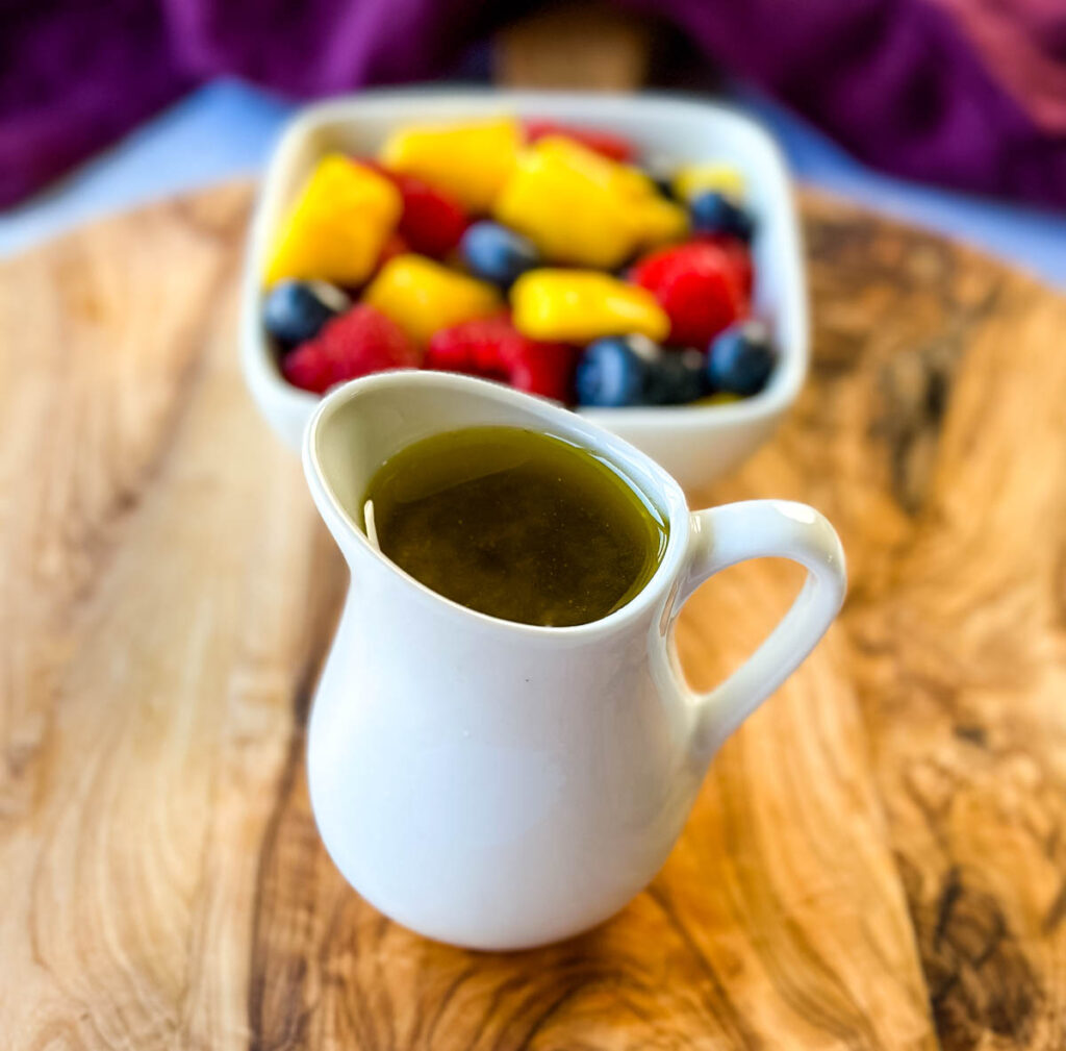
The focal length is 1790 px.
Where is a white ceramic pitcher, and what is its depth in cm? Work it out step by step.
Location: (522, 708)
Edge pixels: (466, 944), (581, 423)
Size in the image = sqrt((581 - 466)^2 + (944 - 423)^2) = 534 px
Real size: about 8.2 cm
Depth = focal length * real size / size in the image = 1790 * 8.2 / 534 = 27.5 cm
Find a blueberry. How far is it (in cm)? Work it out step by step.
Location: (301, 309)
Edge pixels: (263, 323), (344, 294)
Size in the image = sqrt((344 - 263)^2 + (323 - 294)^2) = 86 px
Real size: about 1.8 cm
Depth = focal length * real size / size in the image = 1790 * 1.8 / 86 = 37.5 cm
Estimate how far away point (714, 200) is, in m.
0.413
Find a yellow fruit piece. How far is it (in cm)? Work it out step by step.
Location: (585, 206)
Edge pixels: (506, 184), (683, 233)
Size in the image = sqrt((683 - 506)^2 + (233 - 184)^2) = 184 px
Real size: about 4.2 cm
Depth = focal length * real size / size in the image = 1790 * 4.2 / 184 = 40.9 cm
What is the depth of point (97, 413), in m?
0.393
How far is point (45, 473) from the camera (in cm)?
37.8
